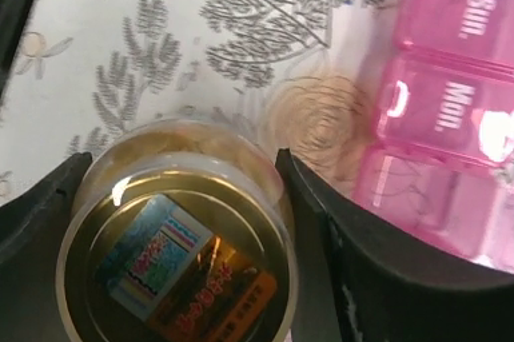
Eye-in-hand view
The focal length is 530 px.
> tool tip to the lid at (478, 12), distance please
0.094 meters
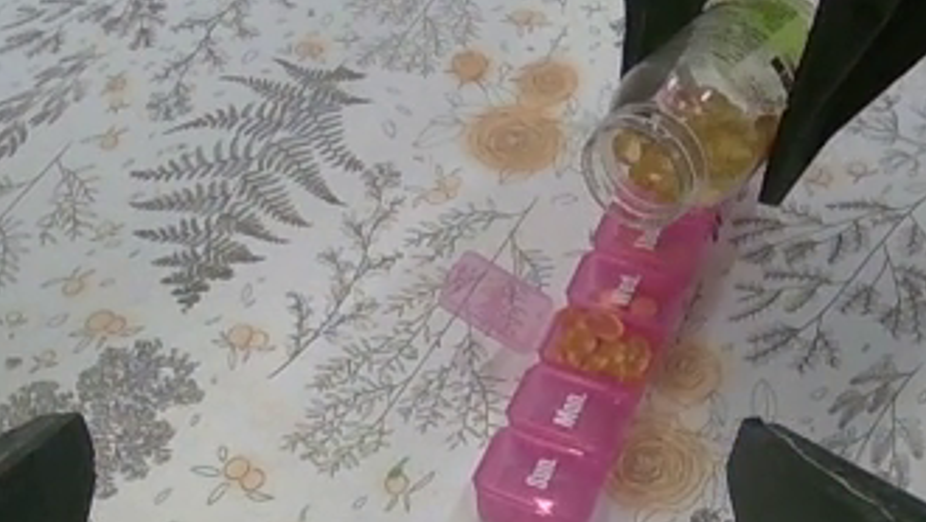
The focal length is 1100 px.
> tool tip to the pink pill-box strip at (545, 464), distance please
0.219 meters
